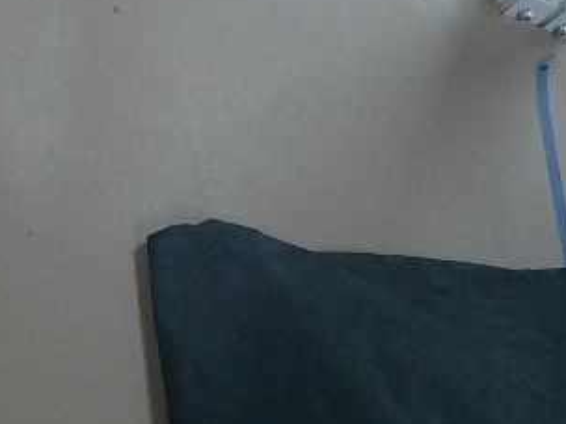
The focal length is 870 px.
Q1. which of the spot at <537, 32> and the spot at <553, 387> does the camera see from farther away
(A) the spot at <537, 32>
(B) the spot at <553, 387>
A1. A

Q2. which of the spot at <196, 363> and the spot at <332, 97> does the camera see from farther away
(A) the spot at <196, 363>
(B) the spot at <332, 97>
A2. B

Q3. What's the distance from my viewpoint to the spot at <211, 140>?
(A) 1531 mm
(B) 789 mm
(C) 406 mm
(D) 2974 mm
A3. C

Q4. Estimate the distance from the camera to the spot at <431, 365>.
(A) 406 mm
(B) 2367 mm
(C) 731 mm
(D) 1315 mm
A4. A

